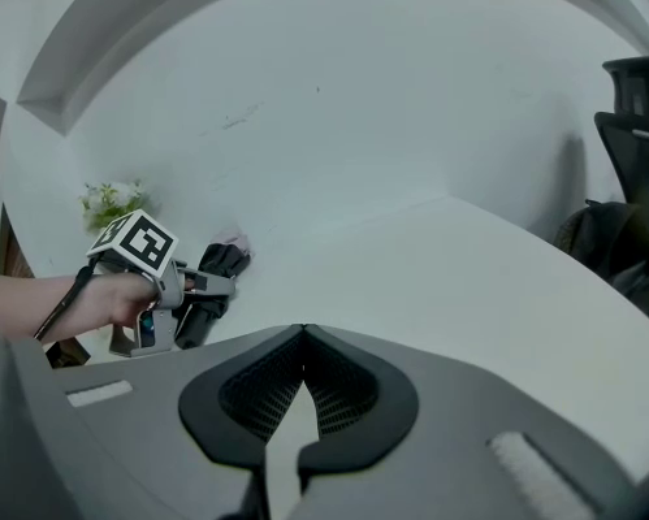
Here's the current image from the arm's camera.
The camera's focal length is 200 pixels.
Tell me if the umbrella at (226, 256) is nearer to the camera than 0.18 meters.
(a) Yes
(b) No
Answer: (b) No
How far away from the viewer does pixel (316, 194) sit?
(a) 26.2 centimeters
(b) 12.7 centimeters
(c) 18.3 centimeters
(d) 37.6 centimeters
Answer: (d) 37.6 centimeters
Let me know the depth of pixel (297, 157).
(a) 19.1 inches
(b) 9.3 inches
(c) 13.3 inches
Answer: (c) 13.3 inches
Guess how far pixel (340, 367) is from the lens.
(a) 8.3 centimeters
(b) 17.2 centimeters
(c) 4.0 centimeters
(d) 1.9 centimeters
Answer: (a) 8.3 centimeters
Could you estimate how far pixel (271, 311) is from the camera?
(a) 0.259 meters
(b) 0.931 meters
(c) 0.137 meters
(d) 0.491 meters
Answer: (a) 0.259 meters
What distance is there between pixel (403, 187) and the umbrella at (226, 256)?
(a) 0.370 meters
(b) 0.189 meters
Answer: (a) 0.370 meters
